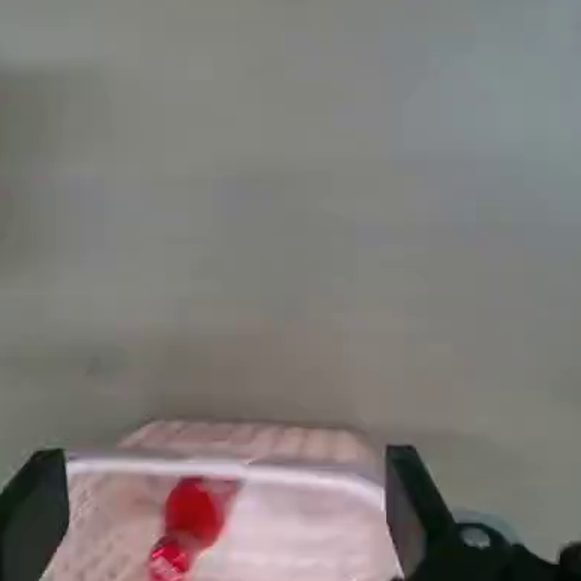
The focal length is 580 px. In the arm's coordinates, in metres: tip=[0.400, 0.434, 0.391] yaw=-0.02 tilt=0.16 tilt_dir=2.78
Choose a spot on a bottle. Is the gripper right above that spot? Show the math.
Bottle: at (198, 500)
Spot straight below the gripper: (317, 282)
Error right in the image ≈ -0.094 m
Error up in the image ≈ -0.174 m
Image right, in the arm's axes = (cos(yaw), sin(yaw)) = (cos(-0.02), sin(-0.02)) = (1.000, -0.020)
Image up, in the arm's axes = (-sin(yaw), cos(yaw)) = (0.020, 1.000)
Move = error right × image right + error up × image up = -0.094 × (1.000, -0.020) + (-0.174) × (0.020, 1.000) = (-0.097, -0.172) m
Target = tip + move = (0.400, 0.434) + (-0.097, -0.172) = (0.303, 0.262) m
Distance to move = √((-0.097)² + (-0.172)²) = 0.197 m
Lined up (within 0.02 m)? 0.197 ≥ 0.02, so no
